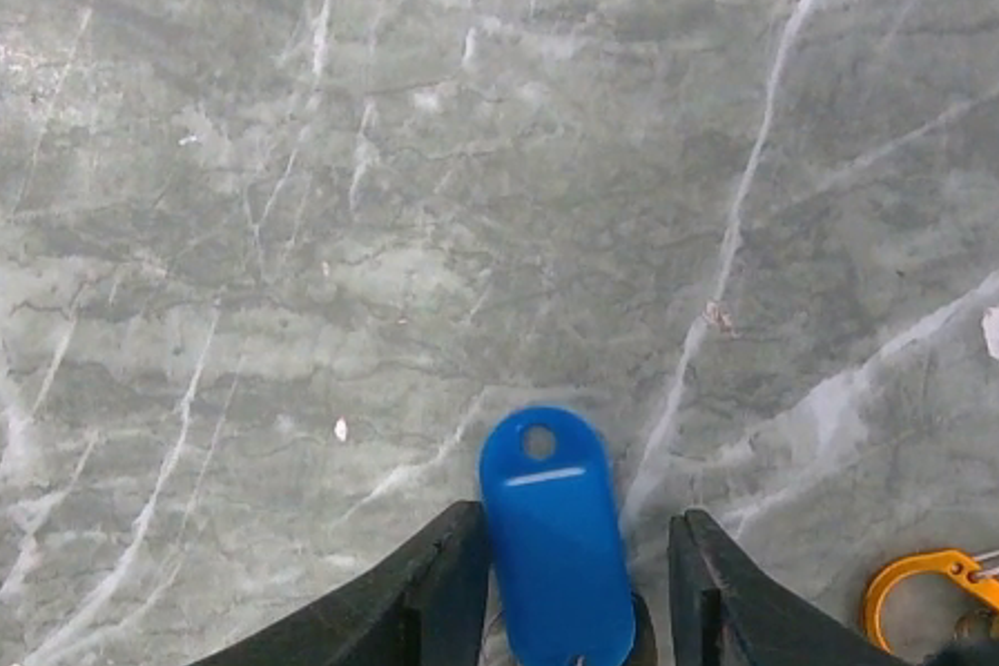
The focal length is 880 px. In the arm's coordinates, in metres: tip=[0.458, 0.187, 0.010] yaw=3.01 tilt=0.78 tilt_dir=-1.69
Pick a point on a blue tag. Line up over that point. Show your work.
Blue tag: pixel (558, 555)
Going straight down, the gripper lands at: (593, 515)
Error right in the picture ≈ -0.004 m
Error up in the picture ≈ -0.005 m
Picture right, in the arm's axes = (cos(yaw), sin(yaw)) = (cos(3.01), sin(3.01)) = (-0.991, 0.131)
Picture up, in the arm's axes = (-sin(yaw), cos(yaw)) = (-0.131, -0.991)
Move = error right × picture right + error up × picture up = -0.004 × (-0.991, 0.131) + (-0.005) × (-0.131, -0.991) = (0.005, 0.004) m
Goal = tip + move = (0.458, 0.187) + (0.005, 0.004) = (0.463, 0.191) m
Length of the move = √(0.005² + 0.004²) = 0.006 m
Already lined up (within 0.02 m)? 0.006 < 0.02, so yes
